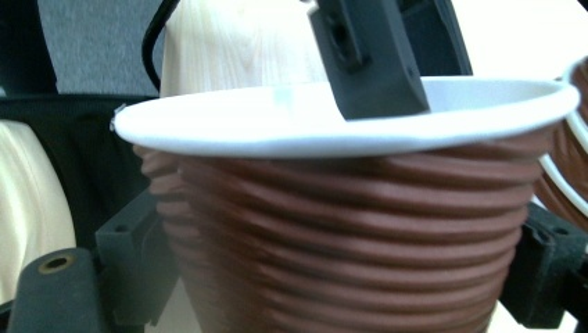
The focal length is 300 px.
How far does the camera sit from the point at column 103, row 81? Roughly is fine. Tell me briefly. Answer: Looks like 95 cm.
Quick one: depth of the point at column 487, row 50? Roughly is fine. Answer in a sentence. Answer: It's 35 cm away.
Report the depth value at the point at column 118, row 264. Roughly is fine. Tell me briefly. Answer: Maybe 7 cm.
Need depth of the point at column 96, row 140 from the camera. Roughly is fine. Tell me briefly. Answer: Roughly 27 cm.
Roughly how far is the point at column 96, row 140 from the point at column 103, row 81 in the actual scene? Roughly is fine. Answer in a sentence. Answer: I'd say 84 cm.
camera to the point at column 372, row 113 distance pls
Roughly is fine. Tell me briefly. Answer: About 8 cm.
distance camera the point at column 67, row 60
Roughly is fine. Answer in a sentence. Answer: That's 96 cm.
